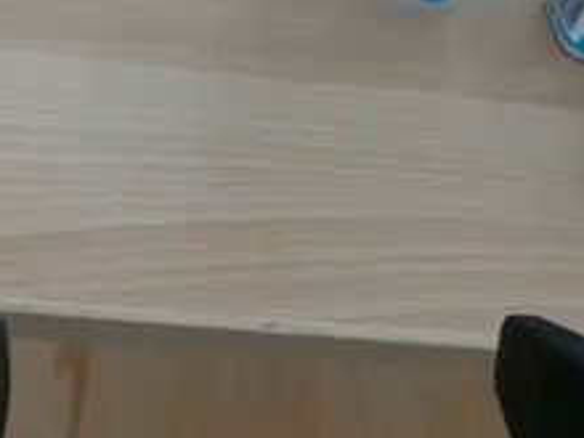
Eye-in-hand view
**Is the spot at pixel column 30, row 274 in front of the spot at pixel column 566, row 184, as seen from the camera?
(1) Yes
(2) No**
(1)

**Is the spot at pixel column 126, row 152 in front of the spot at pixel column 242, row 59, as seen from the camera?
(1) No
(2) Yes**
(2)

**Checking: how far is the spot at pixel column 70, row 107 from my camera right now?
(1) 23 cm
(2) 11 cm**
(1)

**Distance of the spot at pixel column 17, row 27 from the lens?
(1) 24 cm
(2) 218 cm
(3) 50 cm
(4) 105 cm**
(1)

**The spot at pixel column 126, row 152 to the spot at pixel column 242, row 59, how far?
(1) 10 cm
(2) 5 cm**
(2)

